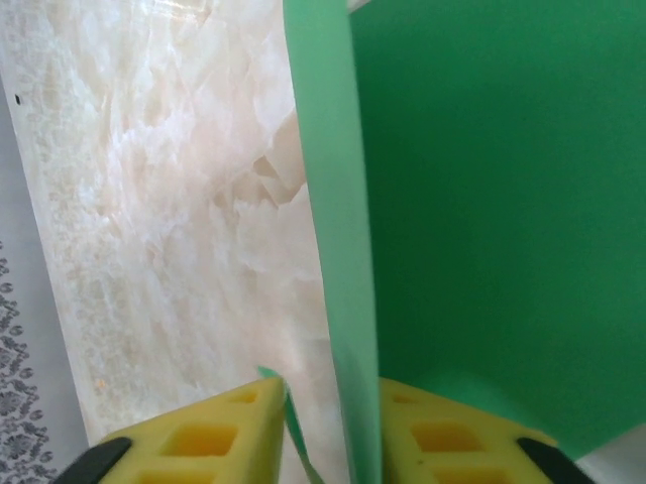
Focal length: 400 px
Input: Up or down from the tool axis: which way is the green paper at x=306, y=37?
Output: Up
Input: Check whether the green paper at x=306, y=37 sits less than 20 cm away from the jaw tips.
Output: Yes
